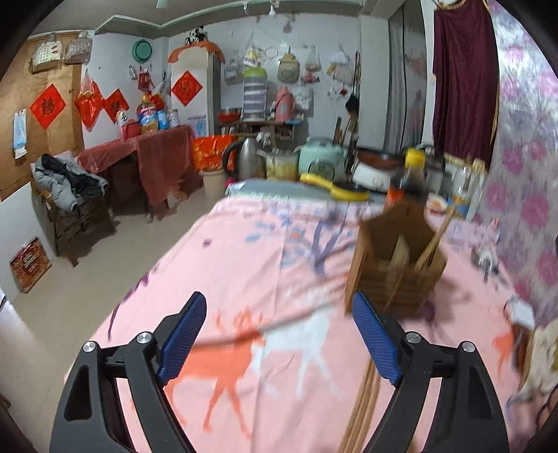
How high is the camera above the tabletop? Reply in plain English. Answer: The camera is 29.9 cm above the tabletop.
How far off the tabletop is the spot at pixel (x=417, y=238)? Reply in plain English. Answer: Relative to the tabletop, the height of the spot at pixel (x=417, y=238) is 13.1 cm.
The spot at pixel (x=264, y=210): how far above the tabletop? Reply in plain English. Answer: Relative to the tabletop, the height of the spot at pixel (x=264, y=210) is 0.0 cm.
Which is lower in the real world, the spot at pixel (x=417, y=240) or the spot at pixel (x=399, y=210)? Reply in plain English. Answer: Of the spot at pixel (x=417, y=240) and the spot at pixel (x=399, y=210), the spot at pixel (x=417, y=240) is lower.
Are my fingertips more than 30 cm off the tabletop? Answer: no
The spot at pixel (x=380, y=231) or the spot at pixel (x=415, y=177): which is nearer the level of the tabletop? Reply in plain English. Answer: The one that's lower is the spot at pixel (x=380, y=231).
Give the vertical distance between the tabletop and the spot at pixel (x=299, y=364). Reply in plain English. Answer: Relative to the tabletop, the height of the spot at pixel (x=299, y=364) is 0.0 cm.
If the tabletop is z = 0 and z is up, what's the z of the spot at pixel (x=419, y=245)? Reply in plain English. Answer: The spot at pixel (x=419, y=245) is 12.0 cm above the tabletop.
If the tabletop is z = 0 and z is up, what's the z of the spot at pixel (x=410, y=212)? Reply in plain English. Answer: The spot at pixel (x=410, y=212) is 17.4 cm above the tabletop.
